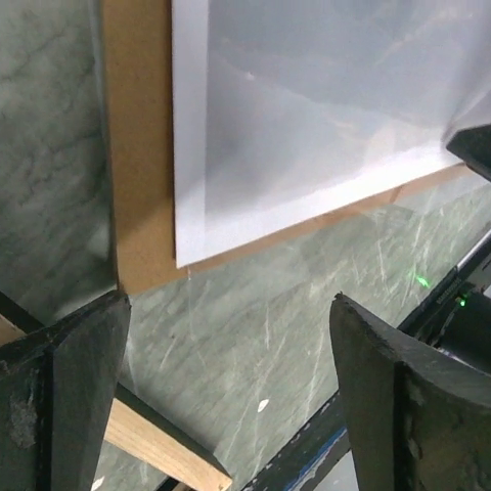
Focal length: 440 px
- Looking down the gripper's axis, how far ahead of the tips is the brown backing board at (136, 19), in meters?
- To be level with the brown backing board at (136, 19), the gripper must still advance 0.039 m.
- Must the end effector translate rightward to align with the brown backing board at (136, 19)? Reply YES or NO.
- NO
